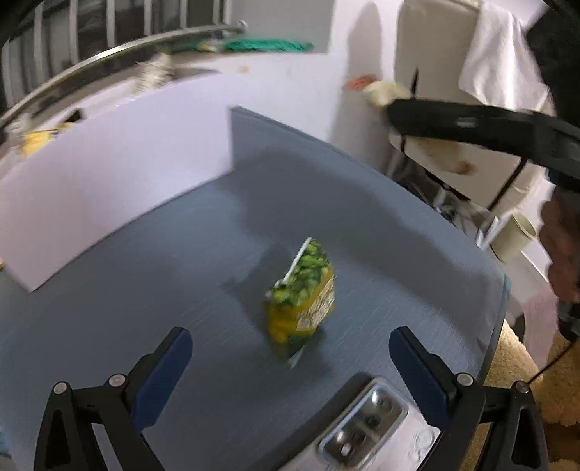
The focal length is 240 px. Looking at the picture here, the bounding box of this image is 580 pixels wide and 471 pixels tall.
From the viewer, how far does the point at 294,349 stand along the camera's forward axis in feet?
0.437

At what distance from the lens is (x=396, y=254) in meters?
0.207

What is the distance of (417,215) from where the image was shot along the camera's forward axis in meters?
0.251

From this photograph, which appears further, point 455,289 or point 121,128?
point 455,289

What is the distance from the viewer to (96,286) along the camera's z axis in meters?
0.155

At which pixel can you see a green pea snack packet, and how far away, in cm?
[302, 290], 12.1 cm

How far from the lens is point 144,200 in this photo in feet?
0.680

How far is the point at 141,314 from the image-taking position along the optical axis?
14.6 centimetres

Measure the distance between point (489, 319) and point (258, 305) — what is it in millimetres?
220

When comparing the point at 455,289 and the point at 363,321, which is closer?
the point at 363,321

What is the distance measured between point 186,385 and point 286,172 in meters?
0.237

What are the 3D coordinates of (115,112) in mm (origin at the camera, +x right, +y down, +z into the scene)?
(-138, -103, 135)

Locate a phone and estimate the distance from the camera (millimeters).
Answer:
[358, 445], 91 millimeters

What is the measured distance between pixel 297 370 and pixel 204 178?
212 millimetres

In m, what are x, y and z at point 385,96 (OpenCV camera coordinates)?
(0.043, -0.066, 0.091)

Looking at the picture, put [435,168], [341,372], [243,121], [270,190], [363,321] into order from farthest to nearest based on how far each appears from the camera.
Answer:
[435,168] > [243,121] > [270,190] > [363,321] > [341,372]

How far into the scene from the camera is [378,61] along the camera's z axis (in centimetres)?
66.8

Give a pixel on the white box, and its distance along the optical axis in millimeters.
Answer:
[112, 172], 165 millimeters

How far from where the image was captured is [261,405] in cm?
11.5

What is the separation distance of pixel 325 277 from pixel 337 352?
5.5 centimetres
